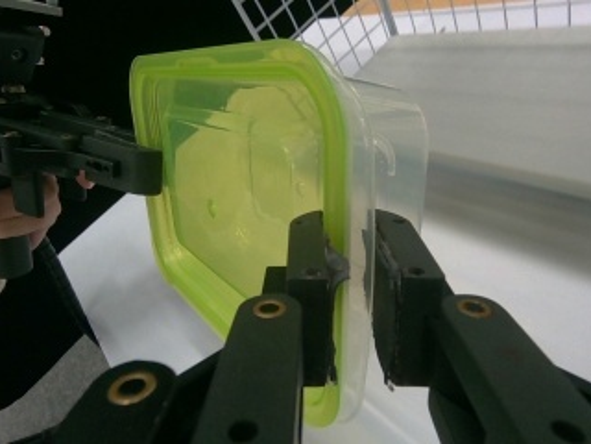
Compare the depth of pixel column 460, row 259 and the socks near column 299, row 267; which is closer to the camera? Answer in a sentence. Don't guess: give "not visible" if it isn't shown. not visible
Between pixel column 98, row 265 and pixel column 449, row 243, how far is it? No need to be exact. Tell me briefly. 14 inches or so.
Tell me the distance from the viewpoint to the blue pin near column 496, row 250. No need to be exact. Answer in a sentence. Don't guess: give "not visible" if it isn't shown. not visible
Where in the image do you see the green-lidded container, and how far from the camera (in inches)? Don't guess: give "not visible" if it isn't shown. column 246, row 174, 7 inches
